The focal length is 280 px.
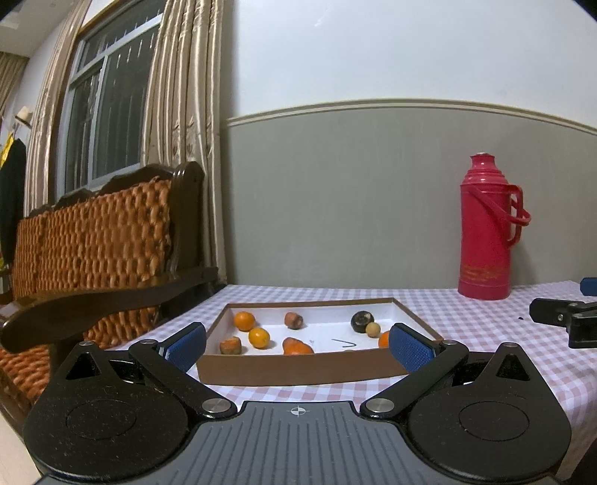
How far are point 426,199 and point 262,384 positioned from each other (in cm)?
66.2

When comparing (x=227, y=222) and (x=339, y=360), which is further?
(x=227, y=222)

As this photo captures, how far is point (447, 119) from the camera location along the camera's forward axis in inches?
26.39

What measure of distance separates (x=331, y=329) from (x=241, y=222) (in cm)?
52.1

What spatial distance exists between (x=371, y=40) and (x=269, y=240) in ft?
2.53

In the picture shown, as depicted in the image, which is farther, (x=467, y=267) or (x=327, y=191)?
(x=327, y=191)

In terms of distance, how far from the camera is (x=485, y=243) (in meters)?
0.56

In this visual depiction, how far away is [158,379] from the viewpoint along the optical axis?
0.222 ft

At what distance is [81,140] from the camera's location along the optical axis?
4.472ft

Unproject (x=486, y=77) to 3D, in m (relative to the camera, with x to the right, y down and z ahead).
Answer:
(0.624, -0.593, 0.616)

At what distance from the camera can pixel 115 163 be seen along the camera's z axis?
122.4 centimetres

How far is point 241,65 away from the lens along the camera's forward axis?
2.746 feet

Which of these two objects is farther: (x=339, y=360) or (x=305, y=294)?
(x=305, y=294)

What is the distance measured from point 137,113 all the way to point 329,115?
108.5 centimetres

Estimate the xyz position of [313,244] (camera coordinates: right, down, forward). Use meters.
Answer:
(0.047, -0.037, 0.833)

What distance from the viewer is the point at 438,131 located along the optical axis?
685 millimetres

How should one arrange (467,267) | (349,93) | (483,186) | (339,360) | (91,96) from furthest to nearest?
(91,96) > (349,93) > (467,267) > (483,186) > (339,360)

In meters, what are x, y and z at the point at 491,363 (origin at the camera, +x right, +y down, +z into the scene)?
(0.061, 0.034, 0.068)

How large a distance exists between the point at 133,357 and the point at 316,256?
76.8 centimetres

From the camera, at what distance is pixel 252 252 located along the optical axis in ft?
2.92

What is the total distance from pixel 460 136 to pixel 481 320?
0.54 m

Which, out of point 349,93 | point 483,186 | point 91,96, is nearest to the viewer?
point 483,186

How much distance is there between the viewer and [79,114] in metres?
1.33
